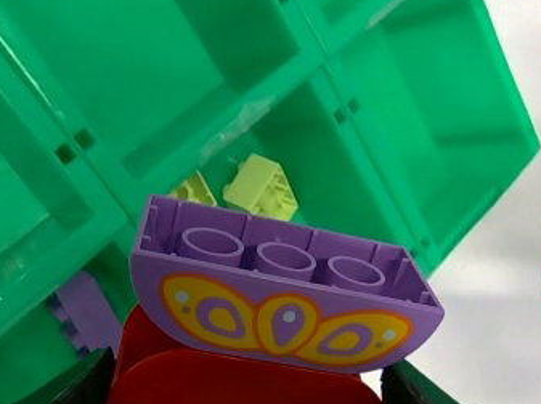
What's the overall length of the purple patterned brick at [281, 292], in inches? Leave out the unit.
2
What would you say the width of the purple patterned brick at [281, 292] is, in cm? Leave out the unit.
3
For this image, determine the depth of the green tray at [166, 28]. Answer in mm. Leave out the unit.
330
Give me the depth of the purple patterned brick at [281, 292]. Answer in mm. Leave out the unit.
112
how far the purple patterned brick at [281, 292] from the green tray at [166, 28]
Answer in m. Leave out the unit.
0.27
